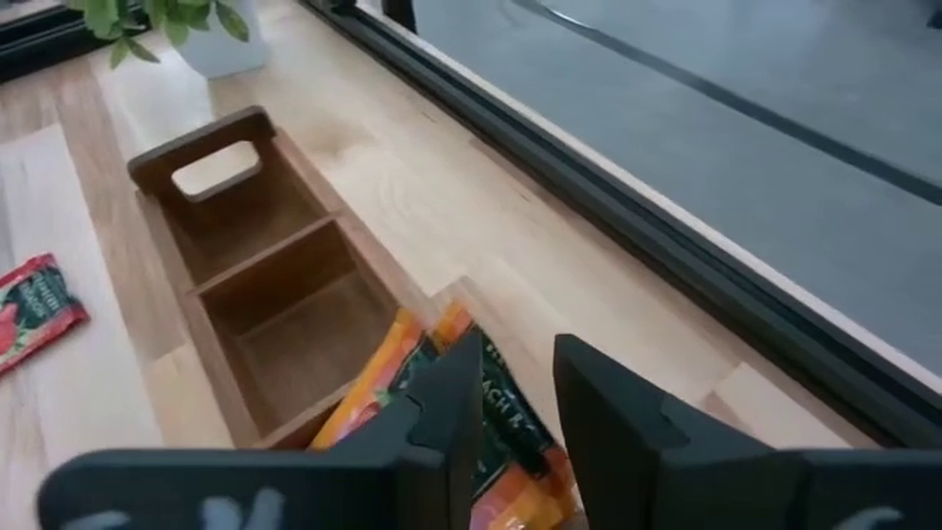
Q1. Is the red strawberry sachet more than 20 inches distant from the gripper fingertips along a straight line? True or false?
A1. False

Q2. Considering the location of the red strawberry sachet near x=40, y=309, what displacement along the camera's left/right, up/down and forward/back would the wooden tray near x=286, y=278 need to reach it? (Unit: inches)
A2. Left: 5.7 inches, down: 0.7 inches, forward: 1.3 inches

